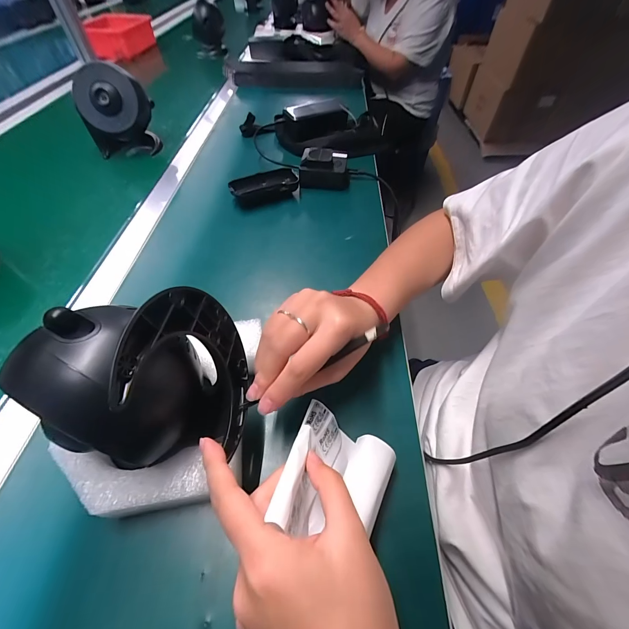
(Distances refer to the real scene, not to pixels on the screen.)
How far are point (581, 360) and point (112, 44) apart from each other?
144.5cm

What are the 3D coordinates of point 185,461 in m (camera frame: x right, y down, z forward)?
(-0.096, 0.110, 0.219)

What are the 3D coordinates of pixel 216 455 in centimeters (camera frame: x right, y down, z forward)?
(-6.0, 8.7, 18.1)

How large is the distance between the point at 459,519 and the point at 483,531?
24 millimetres

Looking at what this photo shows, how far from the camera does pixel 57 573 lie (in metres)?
0.214

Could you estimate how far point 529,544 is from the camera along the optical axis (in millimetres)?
206

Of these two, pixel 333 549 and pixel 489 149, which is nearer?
pixel 333 549

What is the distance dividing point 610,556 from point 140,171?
782mm

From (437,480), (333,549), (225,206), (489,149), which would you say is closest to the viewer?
(333,549)

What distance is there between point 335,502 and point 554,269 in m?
0.218

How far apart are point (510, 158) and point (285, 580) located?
110.30 inches

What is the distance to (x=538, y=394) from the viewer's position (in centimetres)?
21.6

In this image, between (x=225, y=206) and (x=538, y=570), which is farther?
(x=225, y=206)

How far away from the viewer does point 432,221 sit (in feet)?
1.175

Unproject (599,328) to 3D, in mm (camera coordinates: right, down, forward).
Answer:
(176, 9, 181)

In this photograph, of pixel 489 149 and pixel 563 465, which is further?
pixel 489 149

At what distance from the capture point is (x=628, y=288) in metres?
0.169

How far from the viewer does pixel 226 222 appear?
0.475m

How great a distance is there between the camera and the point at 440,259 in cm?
33.0

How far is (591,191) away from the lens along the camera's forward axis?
0.612 ft

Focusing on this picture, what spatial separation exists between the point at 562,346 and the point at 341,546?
0.189 meters

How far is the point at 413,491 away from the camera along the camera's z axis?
24.9 centimetres

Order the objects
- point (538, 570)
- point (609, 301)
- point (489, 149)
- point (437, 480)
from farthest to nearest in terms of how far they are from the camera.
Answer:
point (489, 149)
point (437, 480)
point (538, 570)
point (609, 301)
